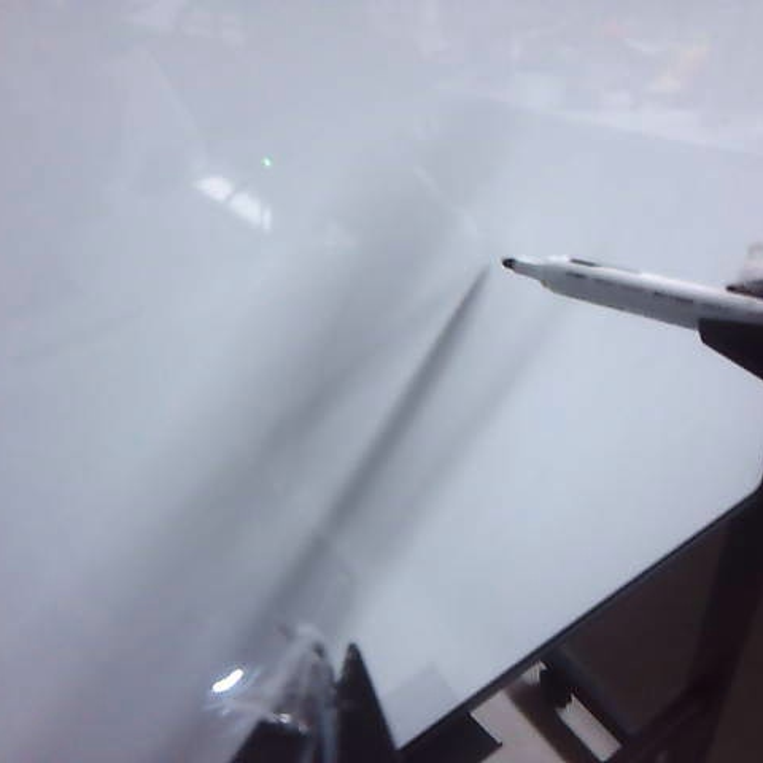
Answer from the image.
**tcp to the marker pen @ (627, 286) along the approach axis, how far
Reply in plain English.**
Along the gripper's pointing direction, the marker pen @ (627, 286) lies ahead of the fingertips by 17.4 centimeters.

**Estimate how much forward motion is left before the fingertips come level with the whiteboard @ (120, 414). Reply in plain English.**
Measured along the approach axis, the fingertips are short of the whiteboard @ (120, 414) by 13.8 centimeters.

**For the next grasp on the marker pen @ (627, 286), shift left or shift right? Reply in plain English.**
To reach the marker pen @ (627, 286), the hand has to go right.

**Which way is the whiteboard @ (120, 414) from the gripper, left or right? Reply in plain English.**
Compared with the jaws, the whiteboard @ (120, 414) is off to the left.

